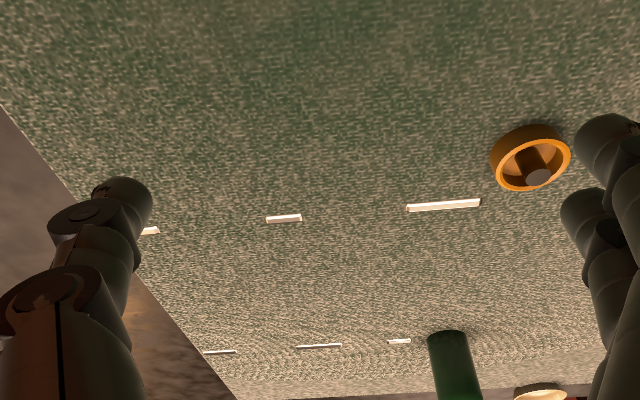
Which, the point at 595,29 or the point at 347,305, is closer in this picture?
the point at 595,29

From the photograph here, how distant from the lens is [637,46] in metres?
0.324

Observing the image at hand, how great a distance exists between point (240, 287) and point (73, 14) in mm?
386

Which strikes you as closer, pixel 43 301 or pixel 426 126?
pixel 43 301

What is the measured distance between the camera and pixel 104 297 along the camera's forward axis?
83mm

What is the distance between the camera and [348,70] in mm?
336

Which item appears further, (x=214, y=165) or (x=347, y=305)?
(x=347, y=305)

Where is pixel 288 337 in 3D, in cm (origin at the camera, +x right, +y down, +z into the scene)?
(-5.3, 23.3, 69.8)

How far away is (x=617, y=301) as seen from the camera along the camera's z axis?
0.087 metres

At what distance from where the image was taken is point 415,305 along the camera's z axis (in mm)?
624

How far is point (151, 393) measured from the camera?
0.944 meters

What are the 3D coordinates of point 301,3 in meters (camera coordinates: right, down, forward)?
(-0.013, -0.141, 0.296)

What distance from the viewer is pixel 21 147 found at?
0.412m

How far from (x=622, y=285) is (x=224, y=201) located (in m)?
0.397

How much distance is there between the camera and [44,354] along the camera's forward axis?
0.066m

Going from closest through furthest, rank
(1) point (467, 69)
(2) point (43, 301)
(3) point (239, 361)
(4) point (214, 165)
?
(2) point (43, 301) → (1) point (467, 69) → (4) point (214, 165) → (3) point (239, 361)

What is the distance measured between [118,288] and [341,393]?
0.917 m

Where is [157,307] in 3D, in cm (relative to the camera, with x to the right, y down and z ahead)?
(-25.8, 17.0, 65.3)

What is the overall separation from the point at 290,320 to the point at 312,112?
0.396 meters

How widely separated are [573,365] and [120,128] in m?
0.896

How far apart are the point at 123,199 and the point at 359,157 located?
303 mm

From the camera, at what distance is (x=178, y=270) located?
1.788 ft

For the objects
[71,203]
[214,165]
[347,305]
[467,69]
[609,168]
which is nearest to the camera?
[609,168]
